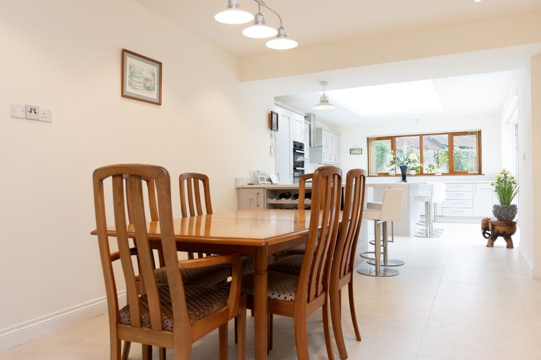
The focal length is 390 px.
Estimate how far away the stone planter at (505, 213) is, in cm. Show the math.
Endpoints: (492, 212), (517, 212)
Physical span ≈ 31.5 cm
Span in the image = 517 − 492 = 25 px
Distance from the camera = focal length × physical span ÷ span in the image = 390 × 31.5 ÷ 25 = 491.4 cm
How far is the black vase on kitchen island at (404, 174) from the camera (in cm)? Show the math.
Endpoints: (403, 165), (405, 182)
Physical span ≈ 28.7 cm
Span in the image = √((405 − 403)² + (182 − 165)²) = 17 px
Distance from the camera = focal length × physical span ÷ span in the image = 390 × 28.7 ÷ 17 = 658.4 cm
